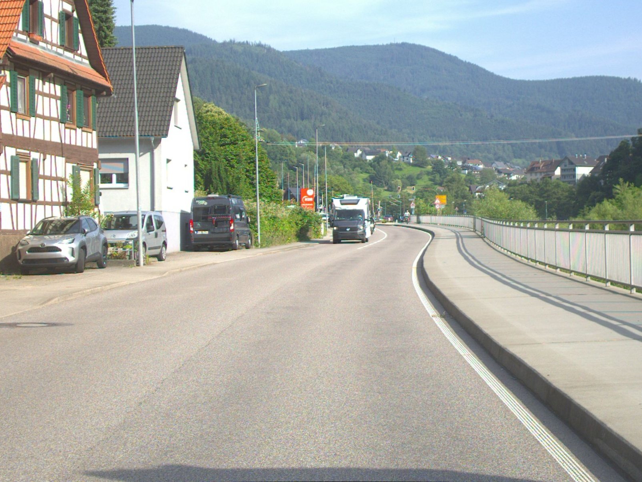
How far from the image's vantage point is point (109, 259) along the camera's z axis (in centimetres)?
3991

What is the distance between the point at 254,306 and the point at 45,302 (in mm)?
3768

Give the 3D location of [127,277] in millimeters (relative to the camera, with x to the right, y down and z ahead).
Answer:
(-4994, 927, 35503)

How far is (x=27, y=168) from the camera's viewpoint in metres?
39.4

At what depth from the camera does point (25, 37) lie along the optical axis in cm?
3857

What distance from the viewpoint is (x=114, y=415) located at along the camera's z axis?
10835 millimetres

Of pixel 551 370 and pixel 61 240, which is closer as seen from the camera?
pixel 551 370

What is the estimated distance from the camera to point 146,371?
14.0 metres

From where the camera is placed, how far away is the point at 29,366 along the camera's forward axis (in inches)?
571

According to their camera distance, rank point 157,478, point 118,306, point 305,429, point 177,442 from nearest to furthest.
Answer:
point 157,478, point 177,442, point 305,429, point 118,306

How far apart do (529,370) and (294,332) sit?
6290 millimetres

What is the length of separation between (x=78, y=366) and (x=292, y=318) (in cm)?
728

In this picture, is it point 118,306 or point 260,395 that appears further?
point 118,306

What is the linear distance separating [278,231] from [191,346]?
55996 mm

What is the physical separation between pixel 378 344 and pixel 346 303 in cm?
818

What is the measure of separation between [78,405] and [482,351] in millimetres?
6194

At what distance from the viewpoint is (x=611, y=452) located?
8822 mm

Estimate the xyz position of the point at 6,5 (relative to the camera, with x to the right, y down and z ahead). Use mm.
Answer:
(-9039, -6712, 39631)

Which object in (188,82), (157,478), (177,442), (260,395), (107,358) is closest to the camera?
(157,478)

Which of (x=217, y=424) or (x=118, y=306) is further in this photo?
(x=118, y=306)

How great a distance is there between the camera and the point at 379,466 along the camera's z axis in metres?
8.73

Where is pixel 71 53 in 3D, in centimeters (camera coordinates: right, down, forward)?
(-785, -585, 4328)

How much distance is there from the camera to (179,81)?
2379 inches
